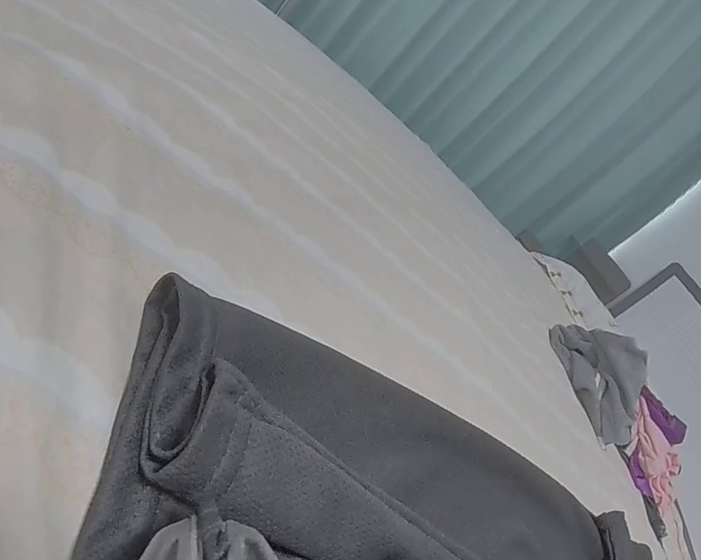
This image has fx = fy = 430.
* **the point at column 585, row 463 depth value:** 492 mm
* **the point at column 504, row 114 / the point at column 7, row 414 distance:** 1805 mm
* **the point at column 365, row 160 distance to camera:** 508 mm
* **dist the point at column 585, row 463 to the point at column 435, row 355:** 347 mm
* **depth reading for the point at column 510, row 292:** 694 mm
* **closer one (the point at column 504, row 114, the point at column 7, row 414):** the point at column 7, row 414
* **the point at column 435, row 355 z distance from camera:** 298 mm
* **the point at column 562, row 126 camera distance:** 1661 mm
